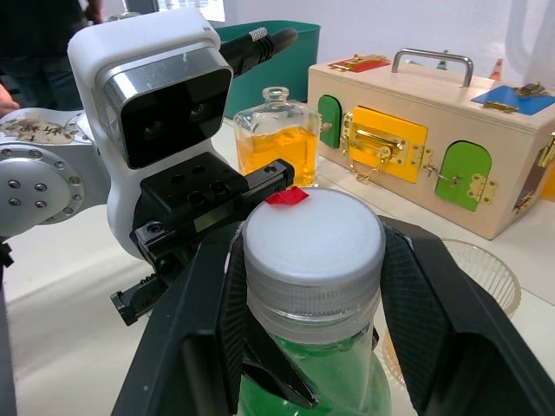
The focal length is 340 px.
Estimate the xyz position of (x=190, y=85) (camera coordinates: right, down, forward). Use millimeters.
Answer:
(-26, -38, 107)

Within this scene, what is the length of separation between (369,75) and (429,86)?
3.13 inches

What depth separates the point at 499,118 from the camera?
31.9 centimetres

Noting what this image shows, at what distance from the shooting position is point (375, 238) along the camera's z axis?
8.3 cm

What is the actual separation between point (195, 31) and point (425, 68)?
429 mm

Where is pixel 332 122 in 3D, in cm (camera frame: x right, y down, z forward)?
(8.3, -11.9, 48.9)

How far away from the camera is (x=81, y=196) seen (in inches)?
7.98

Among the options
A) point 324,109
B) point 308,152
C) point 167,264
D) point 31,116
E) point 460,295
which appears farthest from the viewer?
point 324,109

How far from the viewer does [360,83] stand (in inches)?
17.09

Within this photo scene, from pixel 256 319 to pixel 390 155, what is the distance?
37.0 centimetres

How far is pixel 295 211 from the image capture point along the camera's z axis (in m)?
0.093

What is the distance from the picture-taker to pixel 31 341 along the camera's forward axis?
29.0 centimetres

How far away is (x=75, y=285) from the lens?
34.1 cm

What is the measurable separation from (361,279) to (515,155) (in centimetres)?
32.3

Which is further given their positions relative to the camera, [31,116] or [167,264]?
[31,116]

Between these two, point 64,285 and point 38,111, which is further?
point 64,285

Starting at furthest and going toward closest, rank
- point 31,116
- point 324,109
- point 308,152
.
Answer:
point 324,109
point 308,152
point 31,116

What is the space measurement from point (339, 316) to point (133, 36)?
0.325ft

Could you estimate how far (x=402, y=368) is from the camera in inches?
3.06

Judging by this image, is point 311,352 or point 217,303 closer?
point 217,303

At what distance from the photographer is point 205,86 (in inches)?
4.44

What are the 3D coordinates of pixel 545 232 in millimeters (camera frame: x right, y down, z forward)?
(310, 31, 384)

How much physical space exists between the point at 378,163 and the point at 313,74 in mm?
165
